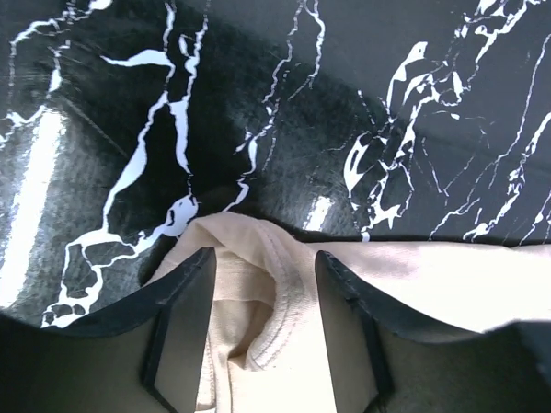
In this image, the depth of the point at 363,387 is roughly 7.5 cm.
The picture puts the point at 173,359 at a depth of 8.3 cm.
A straight line from the point at 173,359 to the point at 322,212 would be 11.6 cm long.
The offset in depth of the point at 511,154 relative to the point at 38,187 is 8.9 cm.
In camera coordinates, the point at 51,326 has a depth of 15.6 cm.
Measured from the camera, the point at 52,86 is 12.2 cm away.
distance from the point at 511,154 to the point at 51,326 is roughly 26.8 cm
